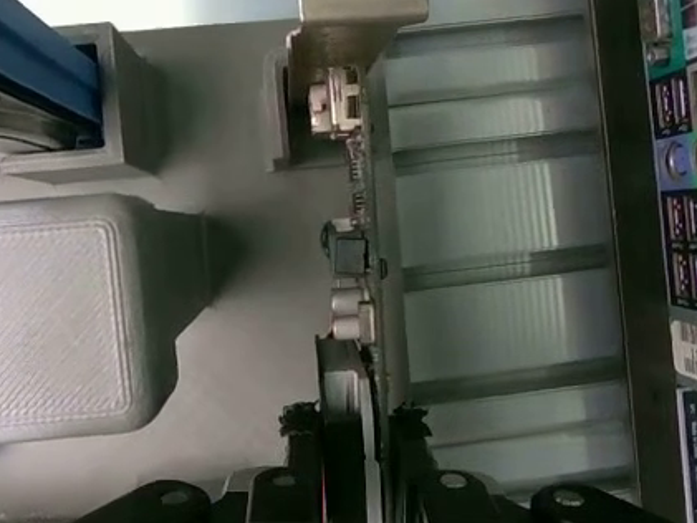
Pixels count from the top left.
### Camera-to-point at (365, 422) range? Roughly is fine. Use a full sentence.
Seen from the camera, the point at (365, 422) lies at a depth of 14 centimetres.

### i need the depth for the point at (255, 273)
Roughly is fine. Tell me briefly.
The point at (255, 273) sits 22 centimetres from the camera.

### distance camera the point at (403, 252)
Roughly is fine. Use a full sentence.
Looking through the camera, the point at (403, 252) is about 22 centimetres away.

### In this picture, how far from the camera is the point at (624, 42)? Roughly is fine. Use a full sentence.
The picture puts the point at (624, 42) at a depth of 21 centimetres.

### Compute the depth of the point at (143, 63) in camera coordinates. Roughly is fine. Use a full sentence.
From where the picture was taken, the point at (143, 63) is about 20 centimetres away.

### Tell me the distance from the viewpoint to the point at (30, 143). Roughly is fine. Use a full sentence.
Looking through the camera, the point at (30, 143) is about 16 centimetres away.

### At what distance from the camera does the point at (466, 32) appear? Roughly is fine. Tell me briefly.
The point at (466, 32) is at a depth of 22 centimetres.

